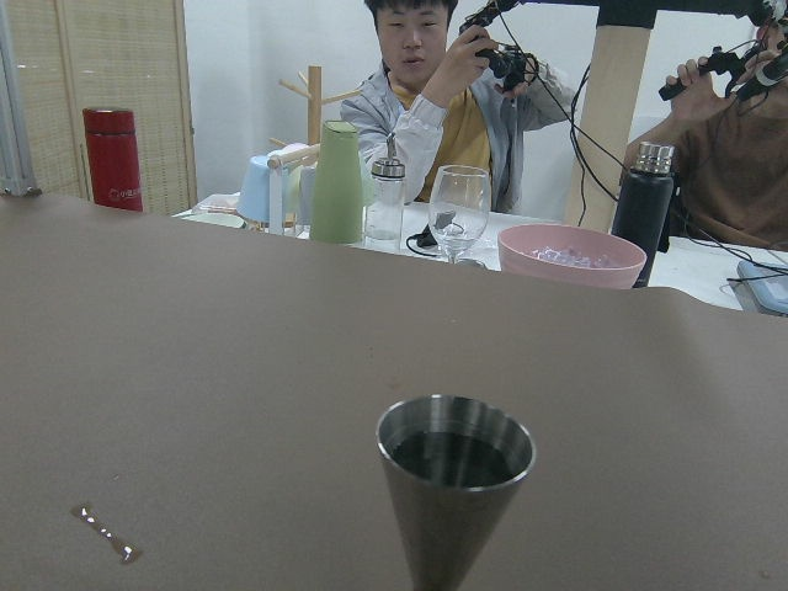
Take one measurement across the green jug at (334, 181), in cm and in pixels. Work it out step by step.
Real size ≈ 5.8 cm
Edge pixels: (314, 181), (359, 183)
Apparent size = √((359 − 314)² + (183 − 181)²) = 45 px
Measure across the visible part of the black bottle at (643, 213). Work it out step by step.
Real size ≈ 6.8 cm
Edge pixels: (617, 207), (663, 219)
Apparent size = √((663 − 617)² + (219 − 207)²) = 48 px
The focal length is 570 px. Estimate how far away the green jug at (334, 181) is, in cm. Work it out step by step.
Depth = focal length × real size / apparent size = 570 × 5.8 / 45 = 73.5 cm
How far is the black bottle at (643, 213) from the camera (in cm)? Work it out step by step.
Depth = focal length × real size / apparent size = 570 × 6.8 / 48 = 80.8 cm
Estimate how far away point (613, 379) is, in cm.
44.1
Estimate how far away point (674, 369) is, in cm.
46.2
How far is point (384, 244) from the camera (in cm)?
91.2
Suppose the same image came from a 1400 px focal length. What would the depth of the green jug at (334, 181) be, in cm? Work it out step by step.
Depth = focal length × real size / apparent size = 1400 × 5.8 / 45 = 180.4 cm
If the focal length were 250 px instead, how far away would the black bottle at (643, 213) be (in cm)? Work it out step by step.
Depth = focal length × real size / apparent size = 250 × 6.8 / 48 = 35.4 cm
